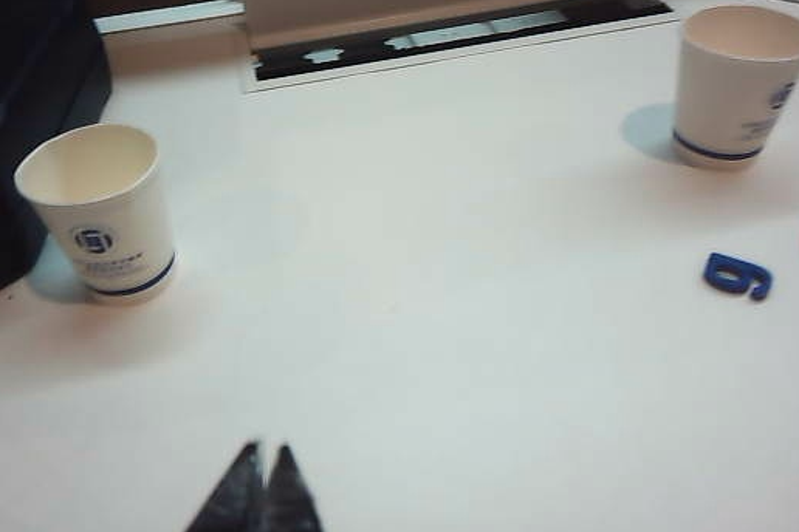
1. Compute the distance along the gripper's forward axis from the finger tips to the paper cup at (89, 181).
0.287 m
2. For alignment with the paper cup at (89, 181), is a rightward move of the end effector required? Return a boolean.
false
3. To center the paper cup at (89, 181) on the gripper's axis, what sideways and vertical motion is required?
left 0.132 m, then down 0.109 m
